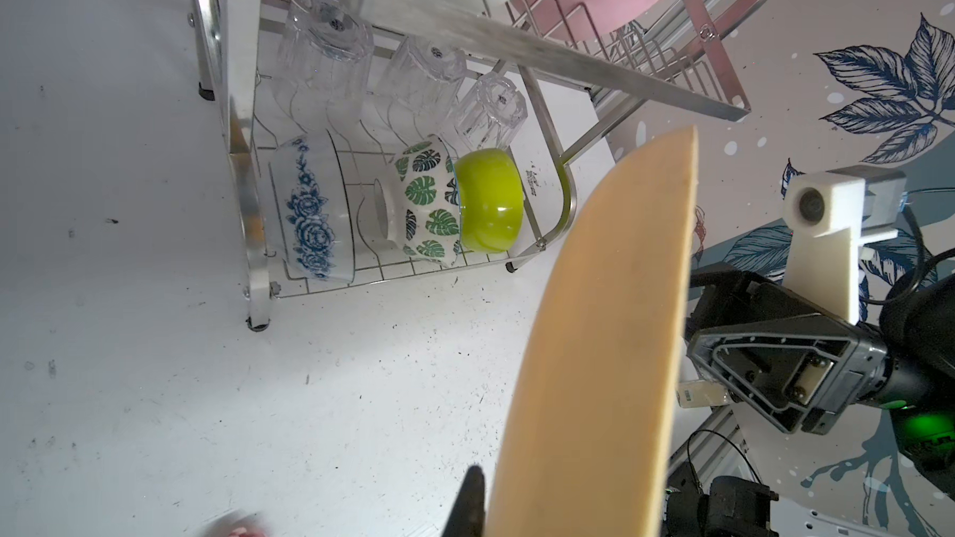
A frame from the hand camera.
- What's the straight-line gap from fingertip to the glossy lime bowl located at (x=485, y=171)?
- ~30.6 centimetres
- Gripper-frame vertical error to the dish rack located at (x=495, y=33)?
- Up: 10.1 centimetres
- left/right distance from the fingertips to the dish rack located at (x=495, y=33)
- Left: 0.3 centimetres
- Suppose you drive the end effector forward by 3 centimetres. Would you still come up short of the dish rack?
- Yes
